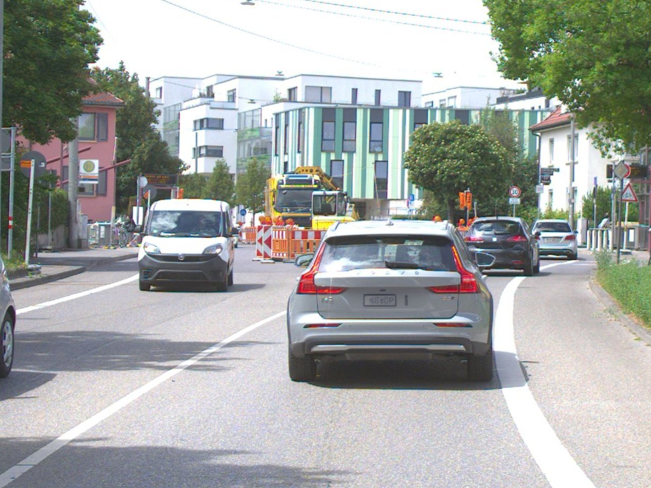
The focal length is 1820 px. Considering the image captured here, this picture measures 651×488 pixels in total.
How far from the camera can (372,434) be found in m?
12.8

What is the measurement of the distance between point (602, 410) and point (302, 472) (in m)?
4.22

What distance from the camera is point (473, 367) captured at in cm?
1622

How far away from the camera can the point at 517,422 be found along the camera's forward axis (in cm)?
1367

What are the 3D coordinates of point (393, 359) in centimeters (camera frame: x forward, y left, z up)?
(1549, -58, -97)

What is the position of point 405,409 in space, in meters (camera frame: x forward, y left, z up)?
(14.47, -0.63, -1.31)

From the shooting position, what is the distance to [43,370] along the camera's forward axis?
17.7 meters

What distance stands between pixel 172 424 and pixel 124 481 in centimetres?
295

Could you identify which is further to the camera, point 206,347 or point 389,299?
point 206,347

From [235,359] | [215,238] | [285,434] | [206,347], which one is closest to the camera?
[285,434]

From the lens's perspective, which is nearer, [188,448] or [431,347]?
[188,448]

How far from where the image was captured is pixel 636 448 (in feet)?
39.7

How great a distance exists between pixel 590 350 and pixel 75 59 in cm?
3192

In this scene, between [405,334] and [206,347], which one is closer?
[405,334]

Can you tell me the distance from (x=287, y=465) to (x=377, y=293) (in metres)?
4.47

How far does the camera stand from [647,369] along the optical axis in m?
18.1

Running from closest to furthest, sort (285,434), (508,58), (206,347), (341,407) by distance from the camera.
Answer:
(285,434)
(341,407)
(206,347)
(508,58)

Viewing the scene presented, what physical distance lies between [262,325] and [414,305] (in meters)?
9.97

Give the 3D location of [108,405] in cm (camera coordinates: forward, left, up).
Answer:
(1448, 173, -128)

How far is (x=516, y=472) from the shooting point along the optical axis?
430 inches

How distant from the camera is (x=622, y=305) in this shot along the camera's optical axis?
29855 mm

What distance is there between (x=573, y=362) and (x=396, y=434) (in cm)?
644

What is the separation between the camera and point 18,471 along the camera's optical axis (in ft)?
35.6
